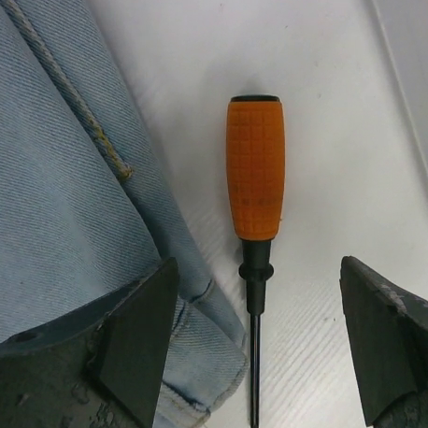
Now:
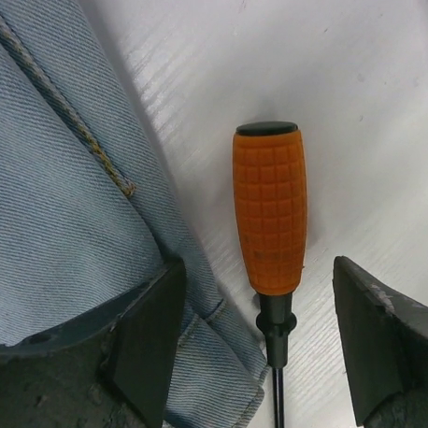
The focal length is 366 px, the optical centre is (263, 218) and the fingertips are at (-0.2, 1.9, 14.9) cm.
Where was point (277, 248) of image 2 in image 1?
[262, 195]
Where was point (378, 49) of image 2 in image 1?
[328, 41]
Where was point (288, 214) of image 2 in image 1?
[272, 167]
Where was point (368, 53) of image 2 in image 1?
[320, 44]
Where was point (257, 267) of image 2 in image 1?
[244, 214]
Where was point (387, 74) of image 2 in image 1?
[336, 60]
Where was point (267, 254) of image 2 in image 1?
[254, 201]
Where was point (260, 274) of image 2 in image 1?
[246, 220]
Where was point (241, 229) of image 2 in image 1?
[231, 181]
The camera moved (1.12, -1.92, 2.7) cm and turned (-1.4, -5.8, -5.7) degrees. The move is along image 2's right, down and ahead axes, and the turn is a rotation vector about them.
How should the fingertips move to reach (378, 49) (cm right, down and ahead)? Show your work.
In image 1: (328, 41)
Lens distortion: small, but there's too little parallax to triangulate reliably
Depth by eye ≈ 13.8 cm
Right of the camera = (x − centre x) × depth / focal length = (378 − 263) × 13.8 / 366 = 4.3 cm
Down from the camera = (y − centre y) × depth / focal length = (49 − 218) × 13.8 / 366 = -6.4 cm
From the fingertips = (right, down, depth) − fingertips = (4.3, -6.4, 13.8) − (-0.2, 1.9, 14.9) = (4.5, -8.3, -1.1) cm
If I closed now, would that point be between the fingertips? no
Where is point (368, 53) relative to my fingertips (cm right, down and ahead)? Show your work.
In image 1: (320, 44)
Lens distortion: small
Corrected for the turn = (320, 44) rotated by (1.4, 5.8, 5.7) degrees = (378, 37)
Disparity in y = 37 − 53 = -16 px
Pixels from centre = 37 − 218 = -181 px
Depth = (focal length × move down − pixels from centre × move ahead) / disparity = (366 × (-1.92) − (-181) × 2.7) / (-16) = (-702.72 − (-488.7)) / (-16) = -214.02 / (-16) = 13.4 cm
Right of the camera = (x − centre x) × depth / focal length = (368 − 263) × 13.4 / 366 = 3.8 cm
Down from the camera = (y − centre y) × depth / focal length = (53 − 218) × 13.4 / 366 = -6.0 cm
From the fingertips = (right, down, depth) − fingertips = (3.8, -6.0, 13.4) − (-0.2, 1.9, 14.9) = (4.0, -7.9, -1.5) cm
If I closed now, would that point be between the fingertips? no
